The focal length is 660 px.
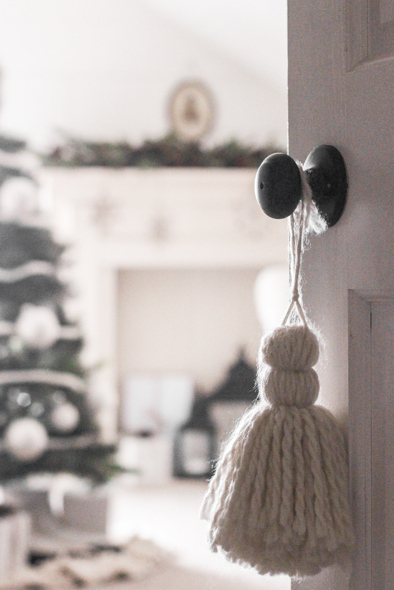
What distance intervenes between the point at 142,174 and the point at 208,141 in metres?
0.49

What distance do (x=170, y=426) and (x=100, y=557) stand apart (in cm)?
146

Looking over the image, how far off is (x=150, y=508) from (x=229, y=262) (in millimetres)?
1377

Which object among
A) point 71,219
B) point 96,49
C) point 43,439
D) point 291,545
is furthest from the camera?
point 96,49

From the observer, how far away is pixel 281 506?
0.43 meters

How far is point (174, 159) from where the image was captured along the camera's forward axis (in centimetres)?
356

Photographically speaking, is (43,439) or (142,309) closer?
(43,439)

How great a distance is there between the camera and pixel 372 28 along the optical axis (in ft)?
1.47

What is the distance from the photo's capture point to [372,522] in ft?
1.47

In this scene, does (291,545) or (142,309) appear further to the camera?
(142,309)

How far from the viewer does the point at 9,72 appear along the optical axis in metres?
3.68

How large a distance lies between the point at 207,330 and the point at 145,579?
1.79 m

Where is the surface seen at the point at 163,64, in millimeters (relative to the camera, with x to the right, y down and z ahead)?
(-192, -1327, 3777)

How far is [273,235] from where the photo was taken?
369cm

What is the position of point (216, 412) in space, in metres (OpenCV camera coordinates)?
(0.11, 0.67, 3.77)

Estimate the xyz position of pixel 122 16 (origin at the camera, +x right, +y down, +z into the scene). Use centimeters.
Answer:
(-43, -160, 376)

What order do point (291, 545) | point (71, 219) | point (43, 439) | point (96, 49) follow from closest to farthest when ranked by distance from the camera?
point (291, 545), point (43, 439), point (71, 219), point (96, 49)

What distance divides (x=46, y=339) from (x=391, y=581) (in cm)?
197

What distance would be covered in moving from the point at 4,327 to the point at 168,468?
171 centimetres

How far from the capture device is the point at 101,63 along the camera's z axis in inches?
147

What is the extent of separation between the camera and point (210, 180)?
3581 mm

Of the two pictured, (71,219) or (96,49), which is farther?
(96,49)

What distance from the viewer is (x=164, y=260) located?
3.70 meters
